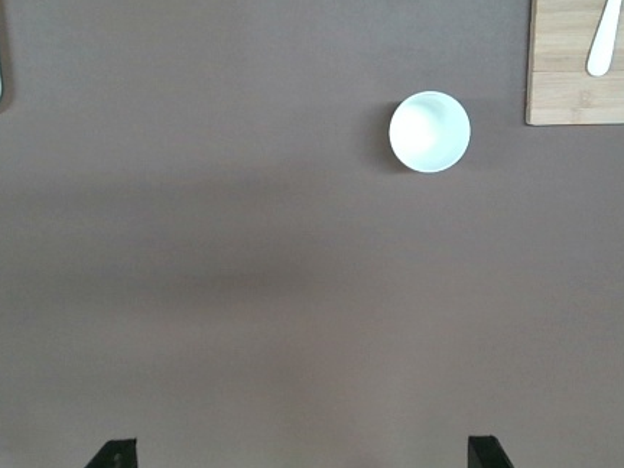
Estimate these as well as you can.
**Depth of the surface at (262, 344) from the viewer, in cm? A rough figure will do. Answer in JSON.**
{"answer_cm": 68}

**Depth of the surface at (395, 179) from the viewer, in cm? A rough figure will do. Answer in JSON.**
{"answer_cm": 62}

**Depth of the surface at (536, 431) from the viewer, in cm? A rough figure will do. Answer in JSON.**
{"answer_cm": 69}

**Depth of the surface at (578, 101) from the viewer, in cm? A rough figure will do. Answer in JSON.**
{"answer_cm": 58}

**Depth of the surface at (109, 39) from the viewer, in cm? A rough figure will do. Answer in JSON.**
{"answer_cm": 60}

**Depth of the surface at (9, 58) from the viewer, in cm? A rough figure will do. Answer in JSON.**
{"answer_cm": 61}

